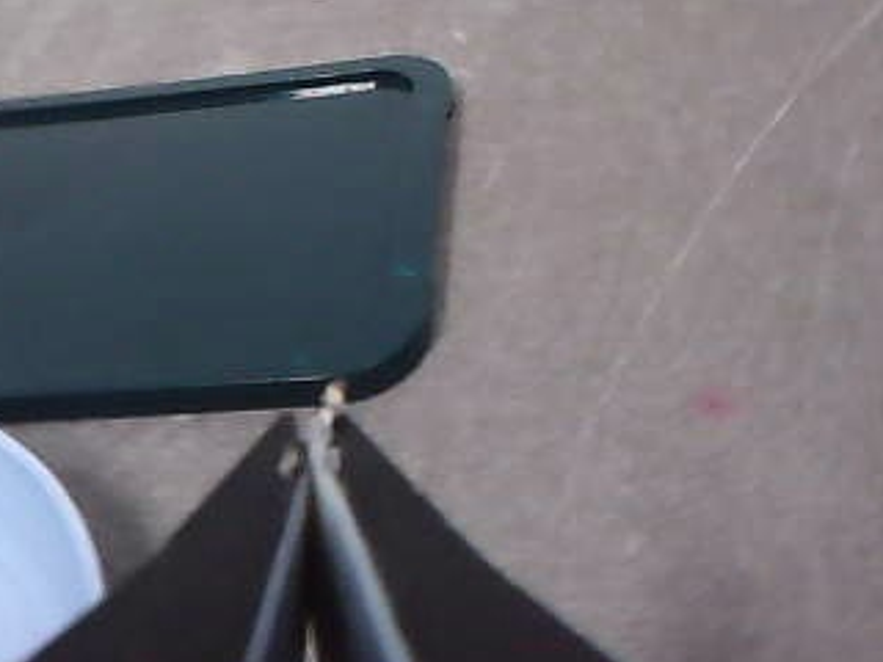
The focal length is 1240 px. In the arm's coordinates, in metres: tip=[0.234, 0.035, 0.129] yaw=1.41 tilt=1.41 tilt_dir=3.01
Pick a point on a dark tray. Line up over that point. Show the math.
Dark tray: pixel (70, 244)
Going straight down, the gripper lands: below the picture
Error right in the picture ~ -0.091 m
Error up in the picture ~ 0.228 m
Picture right, in the arm's axes = (cos(yaw), sin(yaw)) = (cos(1.41), sin(1.41)) = (0.160, 0.987)
Picture up, in the arm's axes = (-sin(yaw), cos(yaw)) = (-0.987, 0.160)
Move = error right * picture right + error up * picture up = -0.091 * (0.160, 0.987) + 0.228 * (-0.987, 0.160) = (-0.240, -0.053) m
New position = tip + move = (0.234, 0.035) + (-0.240, -0.053) = (-0.006, -0.018) m
Distance to move = sqrt((-0.240)**2 + (-0.053)**2) = 0.246 m
Already lined up (within 0.02 m)? 0.246 >= 0.02, so no
